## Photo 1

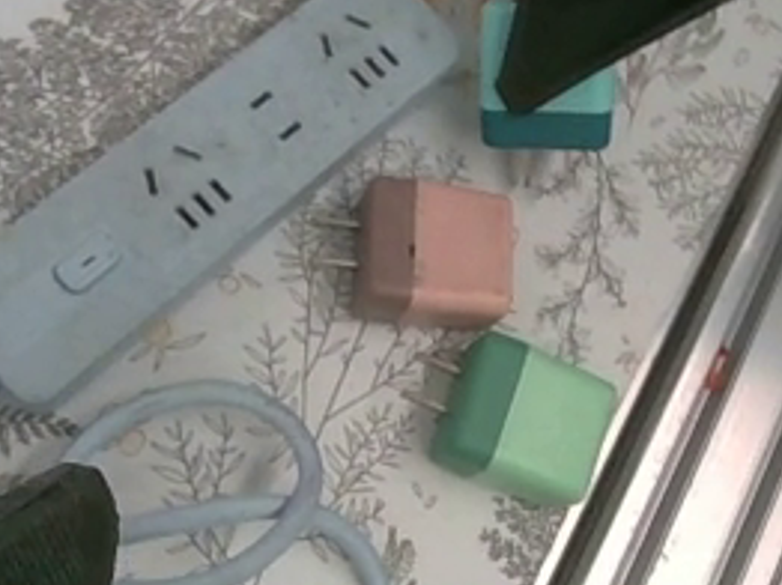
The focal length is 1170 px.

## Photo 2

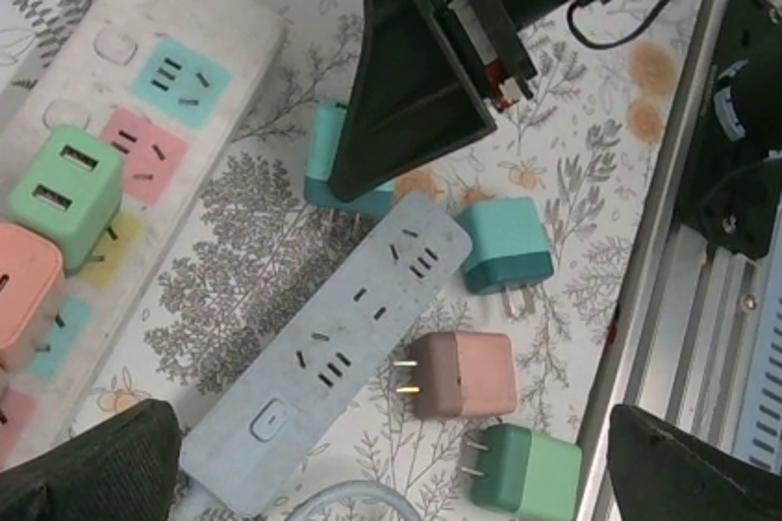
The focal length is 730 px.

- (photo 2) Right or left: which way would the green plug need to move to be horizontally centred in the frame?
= right
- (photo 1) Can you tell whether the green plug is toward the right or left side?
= right
